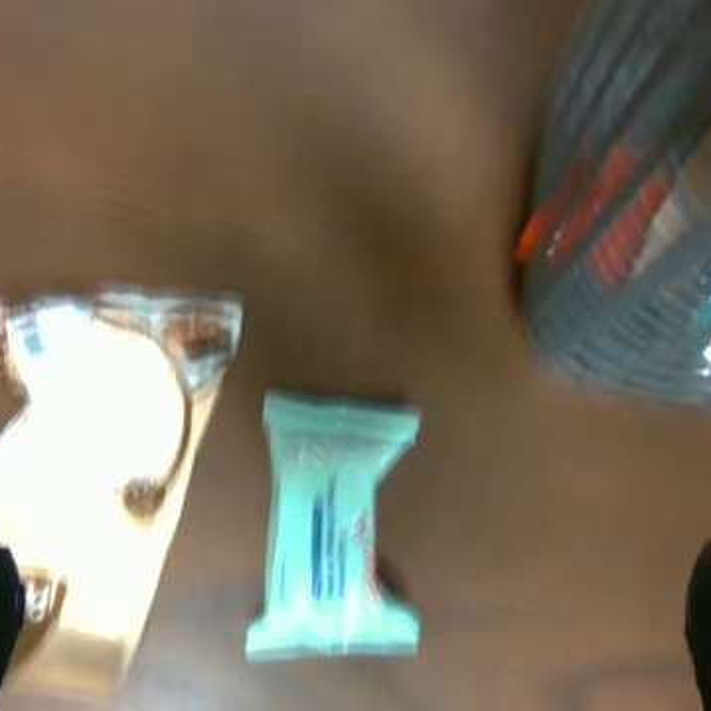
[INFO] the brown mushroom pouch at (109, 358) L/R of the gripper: left
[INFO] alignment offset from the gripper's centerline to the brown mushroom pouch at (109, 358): left 12.1 cm, then down 9.0 cm
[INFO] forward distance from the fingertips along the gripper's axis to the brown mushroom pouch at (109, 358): 25.7 cm
